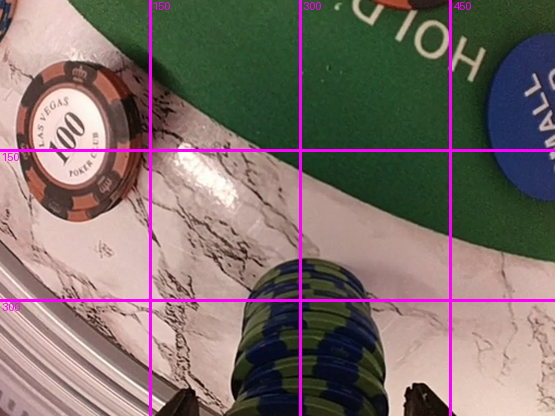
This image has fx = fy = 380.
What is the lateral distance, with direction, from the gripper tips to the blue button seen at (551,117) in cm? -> right: 7.0
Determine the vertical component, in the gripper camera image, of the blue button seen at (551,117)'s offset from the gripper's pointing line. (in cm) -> up: 7.5
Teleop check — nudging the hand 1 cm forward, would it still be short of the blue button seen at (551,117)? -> Yes.
